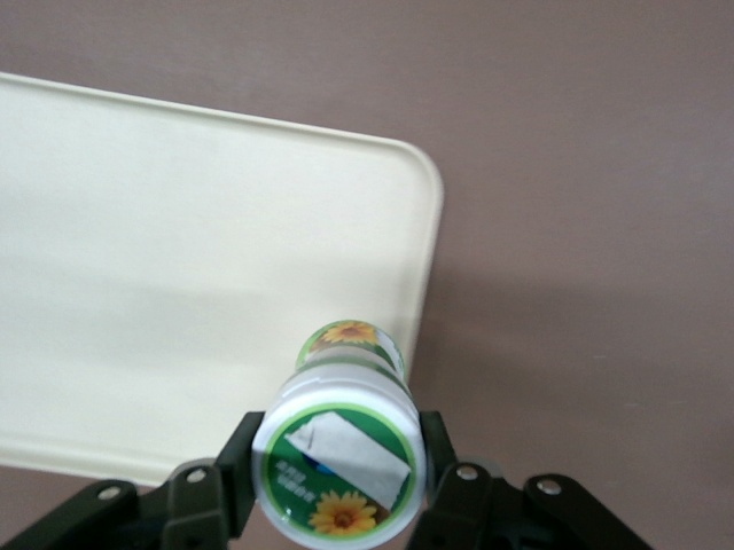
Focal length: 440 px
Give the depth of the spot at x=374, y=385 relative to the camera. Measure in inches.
5.2
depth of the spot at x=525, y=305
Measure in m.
0.305
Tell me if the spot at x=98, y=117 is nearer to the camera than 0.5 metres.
Yes.
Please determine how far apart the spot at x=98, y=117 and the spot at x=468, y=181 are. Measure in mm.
240
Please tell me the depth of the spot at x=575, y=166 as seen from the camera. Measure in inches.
11.2
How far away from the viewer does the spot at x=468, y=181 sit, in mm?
287
